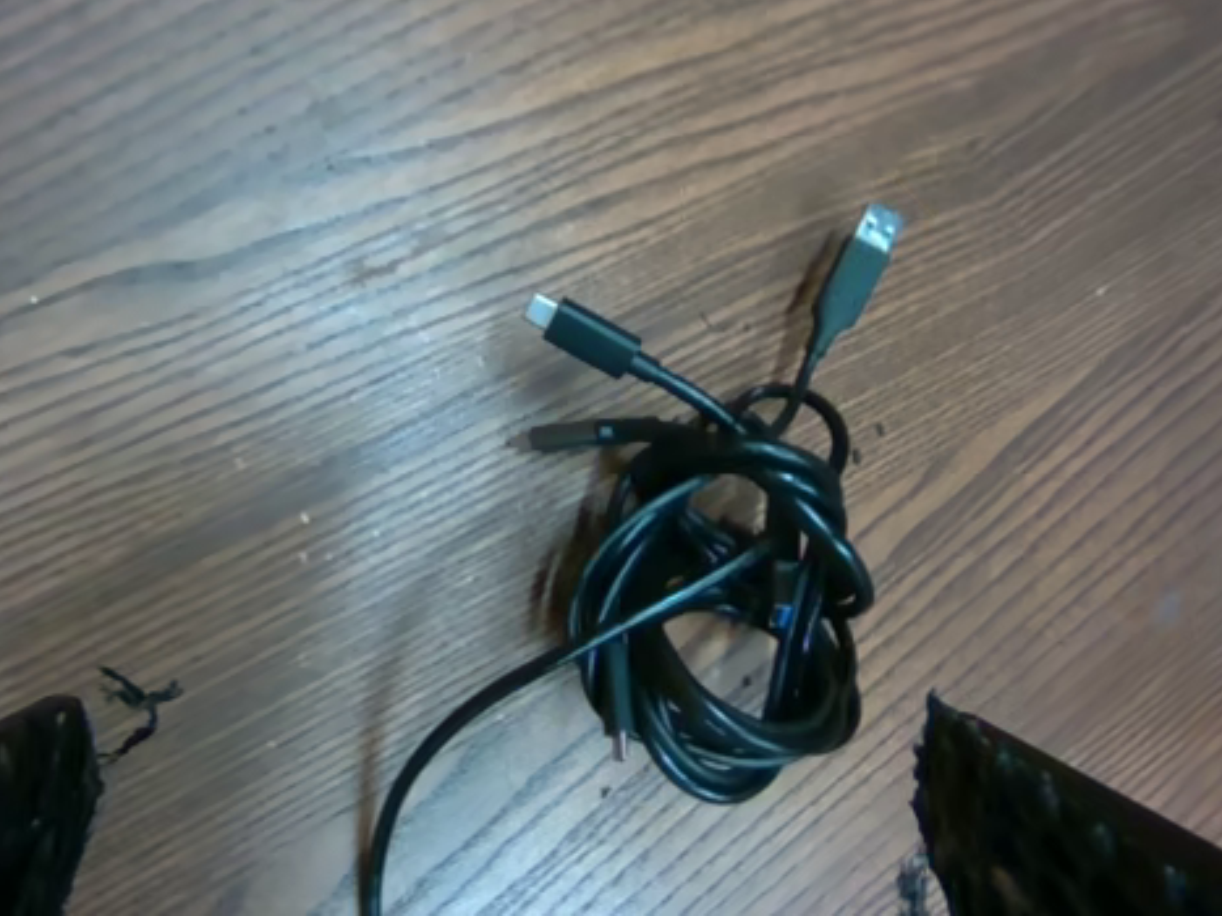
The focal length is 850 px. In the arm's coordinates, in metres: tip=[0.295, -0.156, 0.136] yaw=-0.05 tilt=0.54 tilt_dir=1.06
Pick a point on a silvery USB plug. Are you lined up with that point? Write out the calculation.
Silvery USB plug: at (870, 244)
Going straight down, the gripper lands at: (379, 577)
Error right in the image ~ 0.140 m
Error up in the image ~ 0.098 m
Image right, in the arm's axes = (cos(yaw), sin(yaw)) = (cos(-0.05), sin(-0.05)) = (0.999, -0.050)
Image up, in the arm's axes = (-sin(yaw), cos(yaw)) = (0.050, 0.999)
Move = error right * image right + error up * image up = 0.140 * (0.999, -0.050) + 0.098 * (0.050, 0.999) = (0.145, 0.091) m
Target = tip + move = (0.295, -0.156) + (0.145, 0.091) = (0.440, -0.065) m
Distance to move = sqrt(0.145**2 + 0.091**2) = 0.171 m
Lined up (within 0.02 m)? 0.171 >= 0.02, so no
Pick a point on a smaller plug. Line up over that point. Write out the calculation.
Smaller plug: at (558, 320)
Going straight down, the gripper lands at: (379, 577)
Error right in the image ~ 0.039 m
Error up in the image ~ 0.067 m
Image right, in the arm's axes = (cos(yaw), sin(yaw)) = (cos(-0.05), sin(-0.05)) = (0.999, -0.050)
Image up, in the arm's axes = (-sin(yaw), cos(yaw)) = (0.050, 0.999)
Move = error right * image right + error up * image up = 0.039 * (0.999, -0.050) + 0.067 * (0.050, 0.999) = (0.042, 0.065) m
Target = tip + move = (0.295, -0.156) + (0.042, 0.065) = (0.337, -0.091) m
Distance to move = sqrt(0.042**2 + 0.065**2) = 0.077 m
Lined up before moving (within 0.02 m)? 0.077 >= 0.02, so no
